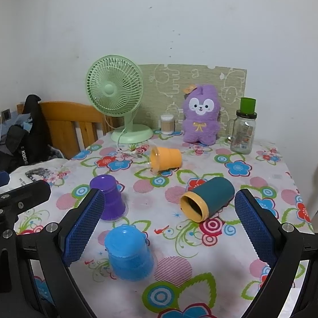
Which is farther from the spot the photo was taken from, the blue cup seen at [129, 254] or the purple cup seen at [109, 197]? The purple cup is further away.
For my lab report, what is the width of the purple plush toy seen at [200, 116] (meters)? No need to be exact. Somewhere near 0.14 m.
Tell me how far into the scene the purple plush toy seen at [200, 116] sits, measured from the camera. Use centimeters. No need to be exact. Close to 62 cm.
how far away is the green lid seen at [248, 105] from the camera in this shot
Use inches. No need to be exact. The depth is 20 in.
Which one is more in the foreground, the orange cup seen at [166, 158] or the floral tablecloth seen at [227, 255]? The floral tablecloth, I think.
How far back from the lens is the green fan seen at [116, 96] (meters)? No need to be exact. The green fan seen at [116, 96] sits about 0.55 m away.
